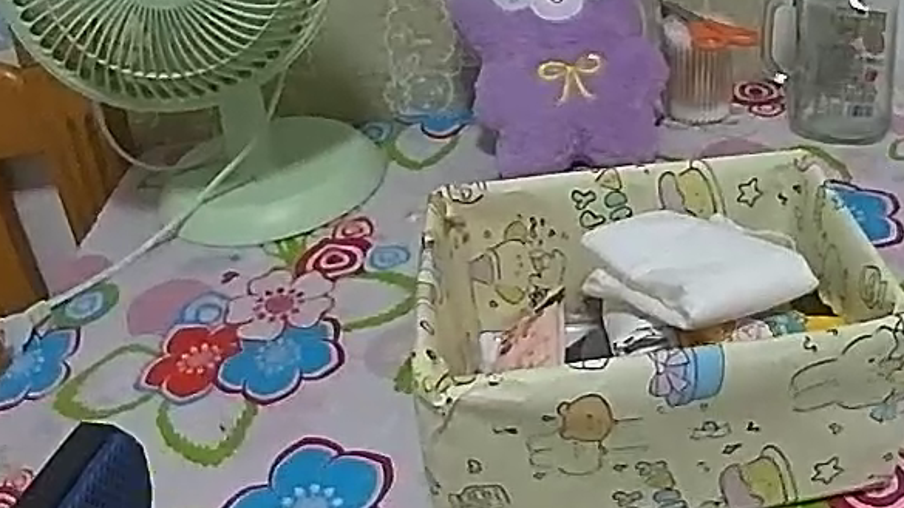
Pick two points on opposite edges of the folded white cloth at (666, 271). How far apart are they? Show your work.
Actual size ≈ 10.7 cm
Endpoints: (582, 262), (816, 287)
Size in the image = √((816 - 582)² + (287 - 262)²) = 235 px
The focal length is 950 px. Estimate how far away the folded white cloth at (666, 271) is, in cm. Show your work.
Depth = focal length · actual size / size in the image = 950 · 10.7 / 235 = 43.3 cm
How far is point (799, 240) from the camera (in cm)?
47.3
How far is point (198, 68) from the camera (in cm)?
55.0
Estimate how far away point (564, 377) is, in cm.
33.9
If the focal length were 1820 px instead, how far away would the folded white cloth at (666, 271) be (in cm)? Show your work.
Depth = focal length · actual size / size in the image = 1820 · 10.7 / 235 = 82.9 cm
